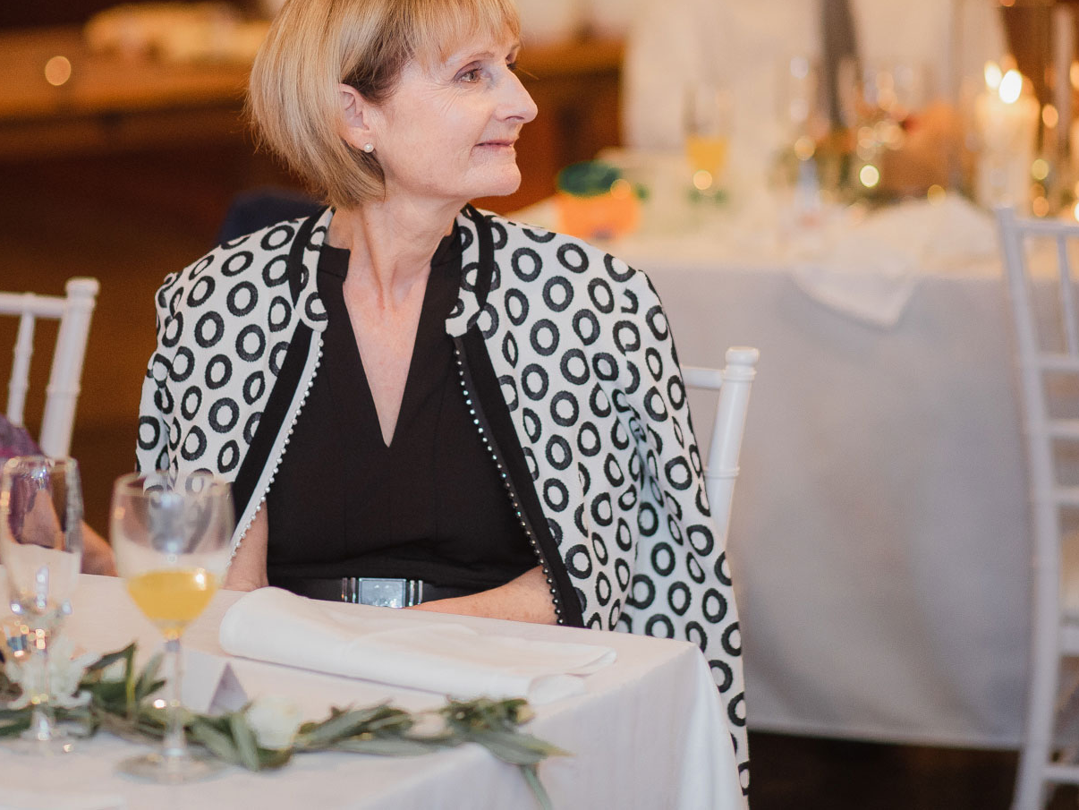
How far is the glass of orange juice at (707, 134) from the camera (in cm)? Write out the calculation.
Endpoints: (707, 83), (707, 198)
Real size ~ 14.0 cm
Size in pixels = 198 - 83 = 115 px
Focal length ~ 4340 px
Distance = focal length * real size / size in pixels = 4340 * 14.0 / 115 = 528.3 cm
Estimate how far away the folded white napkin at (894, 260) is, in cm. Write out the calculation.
Endpoints: (816, 300), (987, 214)
Real size ~ 22.2 cm
Size in pixels = sqrt((987 - 816)**2 + (300 - 214)**2) = 191 px
Distance = focal length * real size / size in pixels = 4340 * 22.2 / 191 = 504.4 cm
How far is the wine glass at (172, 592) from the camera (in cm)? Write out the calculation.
Endpoints: (172, 471), (172, 782)
Real size ~ 24.0 cm
Size in pixels = 782 - 471 = 311 px
Distance = focal length * real size / size in pixels = 4340 * 24.0 / 311 = 334.9 cm
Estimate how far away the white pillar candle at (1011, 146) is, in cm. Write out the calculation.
Endpoints: (997, 64), (989, 211)
Real size ~ 17.7 cm
Size in pixels = sqrt((997 - 989)**2 + (211 - 64)**2) = 147 px
Distance = focal length * real size / size in pixels = 4340 * 17.7 / 147 = 522.6 cm
